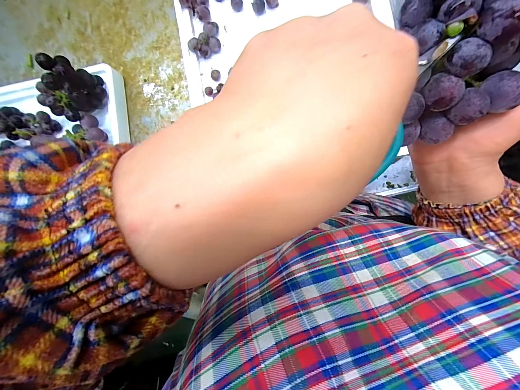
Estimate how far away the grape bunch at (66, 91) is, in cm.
42.2
